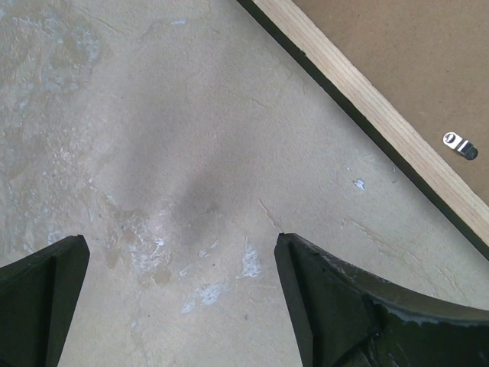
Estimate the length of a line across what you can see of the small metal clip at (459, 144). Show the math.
Physical size ~ 2.3 cm
Endpoints: (445, 134), (476, 156)
Size in the image = sqrt((476 - 445)**2 + (156 - 134)**2) = 38 px
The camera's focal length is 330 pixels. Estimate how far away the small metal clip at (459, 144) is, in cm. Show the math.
Distance from the camera = focal length * physical size / size in the image = 330 * 2.3 / 38 = 20.0 cm
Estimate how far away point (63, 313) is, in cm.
12.1
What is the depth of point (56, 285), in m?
0.116
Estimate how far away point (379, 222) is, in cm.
21.2
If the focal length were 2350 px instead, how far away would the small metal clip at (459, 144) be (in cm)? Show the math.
Distance from the camera = focal length * physical size / size in the image = 2350 * 2.3 / 38 = 142.2 cm
